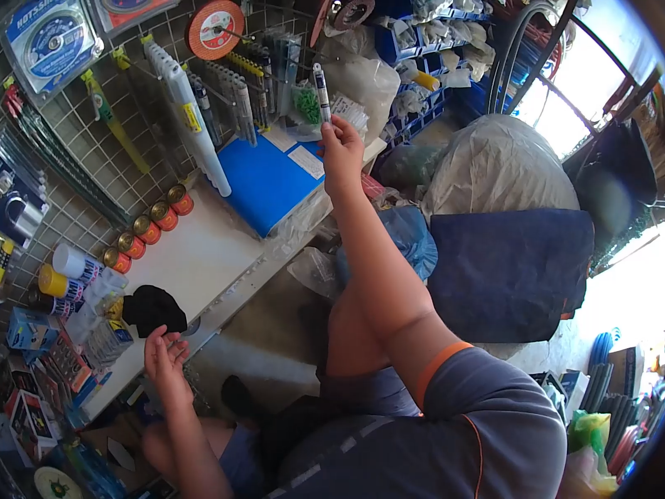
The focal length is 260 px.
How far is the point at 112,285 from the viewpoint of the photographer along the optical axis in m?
0.43

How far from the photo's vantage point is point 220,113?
19.05 inches

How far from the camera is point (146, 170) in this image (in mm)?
399

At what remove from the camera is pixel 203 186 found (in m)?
0.60

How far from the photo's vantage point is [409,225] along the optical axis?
716 mm

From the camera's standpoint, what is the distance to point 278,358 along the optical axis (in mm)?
795

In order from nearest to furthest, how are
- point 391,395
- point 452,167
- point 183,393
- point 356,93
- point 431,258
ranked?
point 183,393, point 391,395, point 356,93, point 431,258, point 452,167

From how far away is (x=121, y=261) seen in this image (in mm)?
464

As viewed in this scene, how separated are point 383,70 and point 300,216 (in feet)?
1.39

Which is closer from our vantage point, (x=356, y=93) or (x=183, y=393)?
(x=183, y=393)

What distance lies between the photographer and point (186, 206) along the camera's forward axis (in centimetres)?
54.9

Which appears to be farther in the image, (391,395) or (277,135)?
(277,135)

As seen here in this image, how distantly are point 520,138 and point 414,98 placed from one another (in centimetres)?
41.3

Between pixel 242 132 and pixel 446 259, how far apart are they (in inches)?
26.15

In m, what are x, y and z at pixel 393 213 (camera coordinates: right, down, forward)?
(0.187, -0.109, 0.759)

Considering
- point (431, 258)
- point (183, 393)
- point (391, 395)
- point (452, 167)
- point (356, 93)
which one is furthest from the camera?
point (452, 167)

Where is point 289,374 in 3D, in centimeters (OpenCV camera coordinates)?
(-13.4, 41.7, 77.5)

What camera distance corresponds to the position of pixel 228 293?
0.80 metres

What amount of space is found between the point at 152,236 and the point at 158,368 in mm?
341

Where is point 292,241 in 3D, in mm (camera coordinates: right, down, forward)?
(-93, -18, 592)

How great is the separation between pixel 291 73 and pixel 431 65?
63.5cm

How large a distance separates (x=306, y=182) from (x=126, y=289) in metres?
0.53
